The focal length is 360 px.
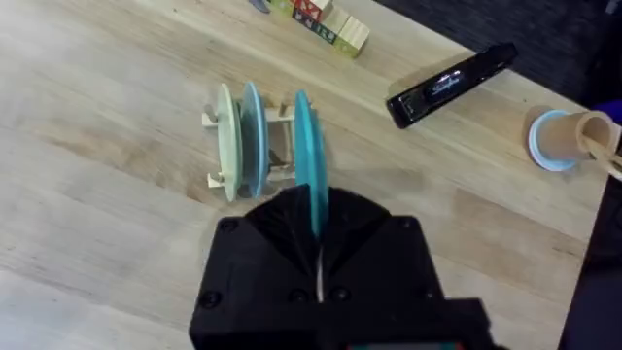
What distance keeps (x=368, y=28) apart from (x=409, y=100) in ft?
0.32

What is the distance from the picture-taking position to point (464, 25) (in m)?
1.47

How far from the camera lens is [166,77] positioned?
1.327ft

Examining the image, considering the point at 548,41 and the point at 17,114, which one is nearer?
the point at 17,114

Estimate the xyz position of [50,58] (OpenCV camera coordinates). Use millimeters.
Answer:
(-287, -120, 384)

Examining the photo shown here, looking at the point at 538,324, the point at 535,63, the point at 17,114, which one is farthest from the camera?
the point at 535,63

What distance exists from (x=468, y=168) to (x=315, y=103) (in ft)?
0.71

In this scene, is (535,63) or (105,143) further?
(535,63)

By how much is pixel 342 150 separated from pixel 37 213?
0.34m

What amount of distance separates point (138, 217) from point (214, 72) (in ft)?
0.60

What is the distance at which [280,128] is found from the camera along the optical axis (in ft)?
1.38

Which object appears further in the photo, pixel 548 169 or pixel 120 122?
pixel 548 169

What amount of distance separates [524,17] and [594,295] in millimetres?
1169

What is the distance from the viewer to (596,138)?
428mm

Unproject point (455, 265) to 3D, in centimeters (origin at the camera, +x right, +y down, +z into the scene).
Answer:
(17.8, 12.2, 45.3)

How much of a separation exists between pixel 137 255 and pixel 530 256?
48.7 centimetres

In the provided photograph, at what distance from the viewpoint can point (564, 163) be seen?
47.2cm

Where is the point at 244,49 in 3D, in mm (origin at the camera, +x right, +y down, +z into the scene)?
(-84, -144, 422)

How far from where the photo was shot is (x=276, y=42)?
1.409 feet

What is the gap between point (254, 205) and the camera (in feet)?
1.36

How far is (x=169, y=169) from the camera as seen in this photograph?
15.68 inches

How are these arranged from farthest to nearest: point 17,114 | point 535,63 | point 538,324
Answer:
1. point 535,63
2. point 538,324
3. point 17,114

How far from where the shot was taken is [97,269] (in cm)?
37.9
